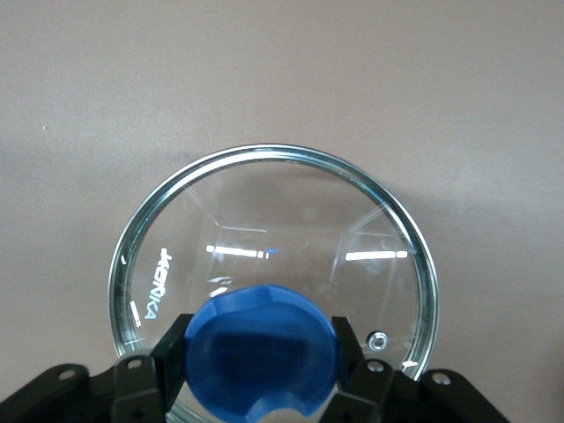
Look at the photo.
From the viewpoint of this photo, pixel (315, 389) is 13.4 centimetres away.
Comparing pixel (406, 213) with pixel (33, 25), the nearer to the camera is pixel (406, 213).
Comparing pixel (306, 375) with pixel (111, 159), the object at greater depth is pixel (111, 159).
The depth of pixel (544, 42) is 26.9 centimetres.
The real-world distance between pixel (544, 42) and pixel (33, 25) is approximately 38.8 centimetres.
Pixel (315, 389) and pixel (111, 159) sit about 22.0 centimetres from each other.
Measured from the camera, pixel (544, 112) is 27.5 centimetres away.
